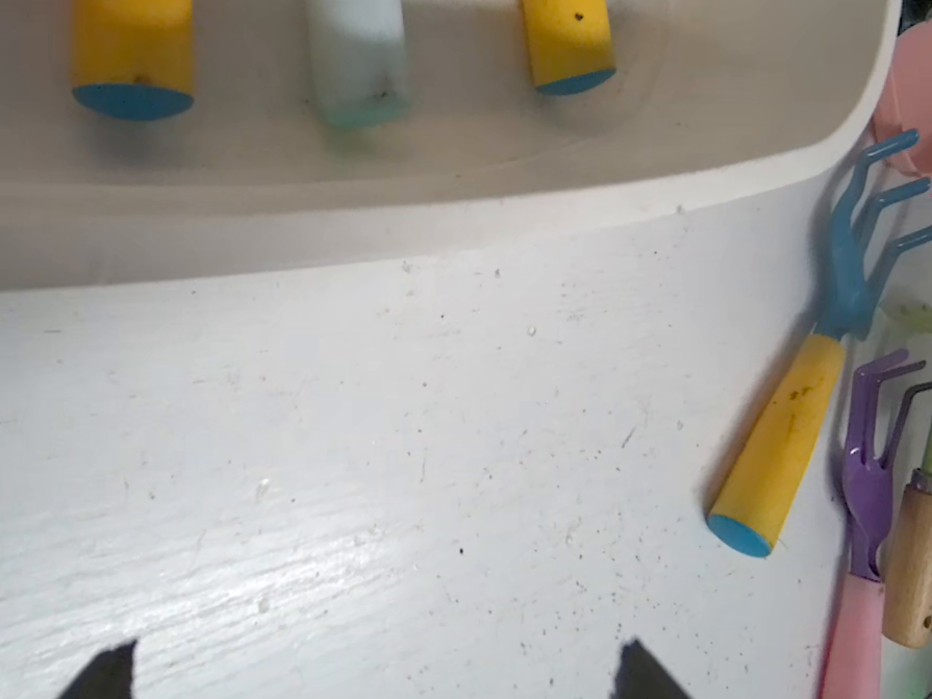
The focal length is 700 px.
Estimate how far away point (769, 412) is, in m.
0.309
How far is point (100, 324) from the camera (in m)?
0.166
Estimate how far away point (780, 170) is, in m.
0.173
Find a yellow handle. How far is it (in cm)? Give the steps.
Position in the image: (763, 481)
Edges: (734, 546), (827, 337)
Size in the image = √((827 − 734)² + (546 − 337)²) = 229 px
Physical size ≈ 10.2 cm
Depth = focal length × physical size ÷ size in the image = 700 × 10.2 ÷ 229 = 31.2 cm
